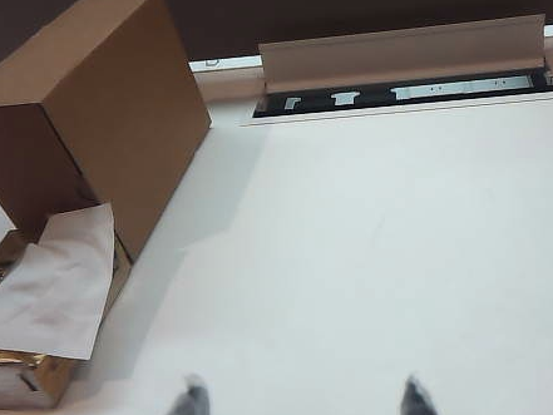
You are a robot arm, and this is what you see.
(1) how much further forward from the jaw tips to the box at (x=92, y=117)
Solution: ~35.9 centimeters
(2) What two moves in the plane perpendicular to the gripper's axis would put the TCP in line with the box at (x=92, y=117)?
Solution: 22.2 centimeters to the left, then 13.2 centimeters down
